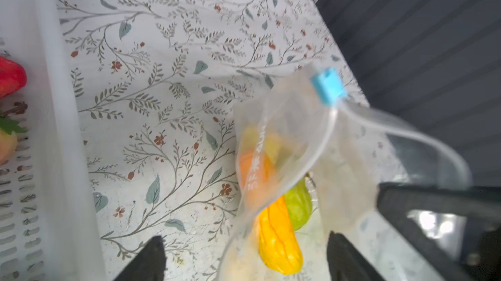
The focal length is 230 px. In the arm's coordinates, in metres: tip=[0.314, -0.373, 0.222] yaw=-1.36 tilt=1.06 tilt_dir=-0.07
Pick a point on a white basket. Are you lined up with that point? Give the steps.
White basket: at (10, 237)
Going straight down, the gripper lands at: (163, 257)
Gap right in the image ≈ -0.134 m
Gap up in the image ≈ 0.014 m
Image right, in the arm's axes = (cos(yaw), sin(yaw)) = (cos(-1.36), sin(-1.36)) = (0.209, -0.978)
Image up, in the arm's axes = (-sin(yaw), cos(yaw)) = (0.978, 0.209)
Move = gap right × image right + gap up × image up = -0.134 × (0.209, -0.978) + 0.014 × (0.978, 0.209) = (-0.014, 0.134) m
Goal = tip + move = (0.314, -0.373) + (-0.014, 0.134) = (0.300, -0.239) m
Length of the move = √((-0.014)² + 0.134²) = 0.135 m
Lined up (within 0.02 m)? 0.135 ≥ 0.02, so no
